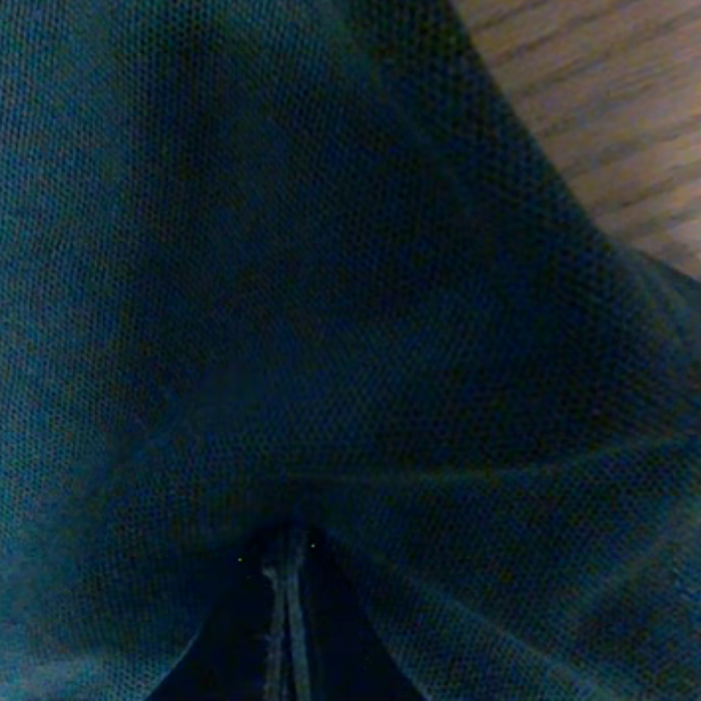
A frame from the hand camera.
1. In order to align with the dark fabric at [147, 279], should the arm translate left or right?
The dark fabric at [147, 279]? left.
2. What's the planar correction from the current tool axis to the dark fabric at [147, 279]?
You'd move 20 millimeters left and 42 millimeters up.
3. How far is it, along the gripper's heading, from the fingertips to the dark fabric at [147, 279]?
Still 13 millimeters.
